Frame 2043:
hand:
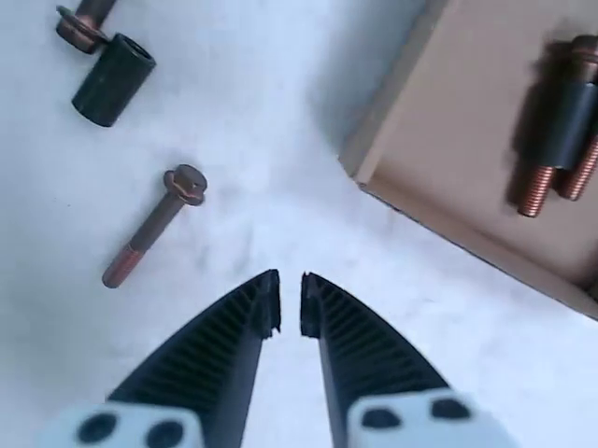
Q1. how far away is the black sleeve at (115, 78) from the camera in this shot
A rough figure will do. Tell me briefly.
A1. 17 centimeters.

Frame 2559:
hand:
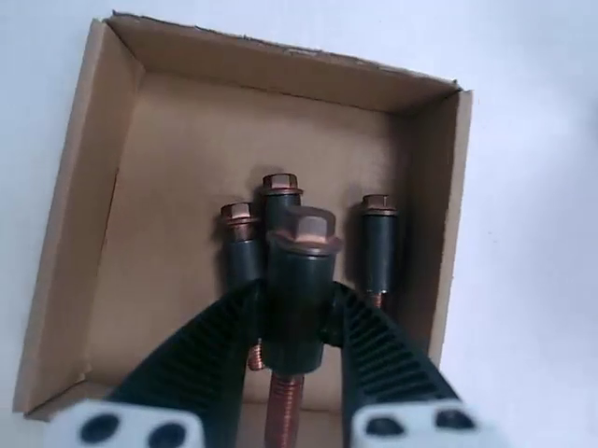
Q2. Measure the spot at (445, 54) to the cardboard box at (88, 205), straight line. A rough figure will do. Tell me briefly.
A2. About 20 centimeters, straight-line.

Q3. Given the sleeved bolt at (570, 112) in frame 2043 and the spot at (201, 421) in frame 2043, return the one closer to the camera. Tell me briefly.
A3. Pretty sure it's the spot at (201, 421) in frame 2043.

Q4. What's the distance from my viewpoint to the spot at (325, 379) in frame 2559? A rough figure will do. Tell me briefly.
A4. It's roughly 21 centimeters from the lens.

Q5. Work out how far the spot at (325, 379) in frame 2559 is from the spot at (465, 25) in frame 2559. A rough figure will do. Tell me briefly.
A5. Looks like 20 centimeters.

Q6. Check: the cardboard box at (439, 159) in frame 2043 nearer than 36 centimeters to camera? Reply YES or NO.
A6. YES

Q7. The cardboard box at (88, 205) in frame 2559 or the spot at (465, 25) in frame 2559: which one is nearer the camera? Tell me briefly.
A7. Going with the cardboard box at (88, 205) in frame 2559.

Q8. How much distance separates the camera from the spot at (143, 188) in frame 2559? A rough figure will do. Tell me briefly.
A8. It's roughly 21 centimeters from the lens.

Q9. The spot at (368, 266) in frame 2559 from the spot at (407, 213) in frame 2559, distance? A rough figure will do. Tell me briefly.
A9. Just about 4 centimeters.

